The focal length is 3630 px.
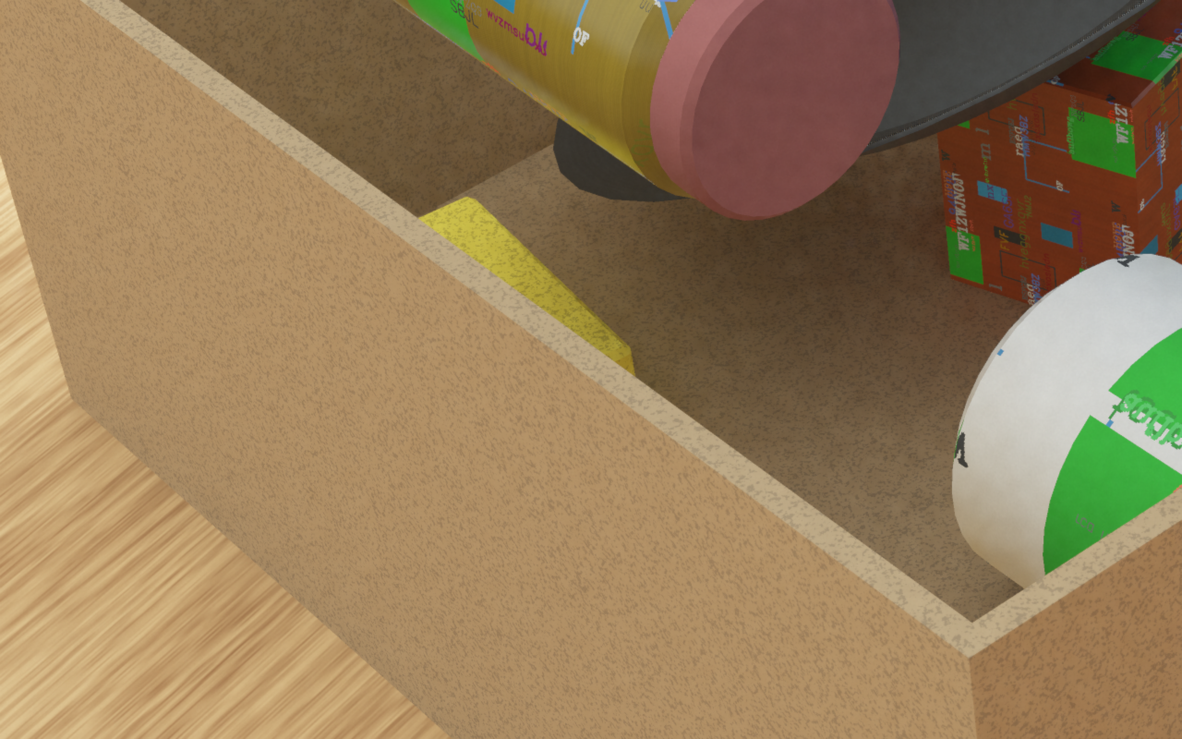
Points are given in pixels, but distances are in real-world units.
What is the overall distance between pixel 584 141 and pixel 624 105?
0.472ft

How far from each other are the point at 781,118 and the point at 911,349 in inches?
6.49

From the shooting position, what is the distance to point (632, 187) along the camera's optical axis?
923 millimetres

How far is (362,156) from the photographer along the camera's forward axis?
3.411 feet

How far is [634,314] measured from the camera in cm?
101.3

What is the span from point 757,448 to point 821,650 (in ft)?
0.87

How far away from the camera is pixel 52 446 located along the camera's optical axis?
3.305 feet

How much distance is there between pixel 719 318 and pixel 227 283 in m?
0.18

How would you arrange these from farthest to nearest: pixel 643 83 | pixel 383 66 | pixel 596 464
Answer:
pixel 383 66 → pixel 643 83 → pixel 596 464

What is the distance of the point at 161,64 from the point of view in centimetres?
83.9

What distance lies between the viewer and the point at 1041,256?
0.98 metres

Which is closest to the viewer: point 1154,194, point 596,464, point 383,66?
point 596,464

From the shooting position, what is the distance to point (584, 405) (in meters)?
0.73

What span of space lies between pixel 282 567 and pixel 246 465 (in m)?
0.03

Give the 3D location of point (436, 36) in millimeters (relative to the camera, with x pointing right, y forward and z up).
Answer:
(-44, 1036, 95)

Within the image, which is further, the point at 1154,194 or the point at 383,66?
the point at 383,66

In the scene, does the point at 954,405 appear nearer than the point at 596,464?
No

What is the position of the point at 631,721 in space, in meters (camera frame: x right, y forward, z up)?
(0.009, 0.793, -0.077)

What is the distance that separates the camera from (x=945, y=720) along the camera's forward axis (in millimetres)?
667

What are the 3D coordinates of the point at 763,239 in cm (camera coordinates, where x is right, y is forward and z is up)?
(4.9, 103.2, 3.7)

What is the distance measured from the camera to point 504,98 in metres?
1.06

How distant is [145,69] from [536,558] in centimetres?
15.5
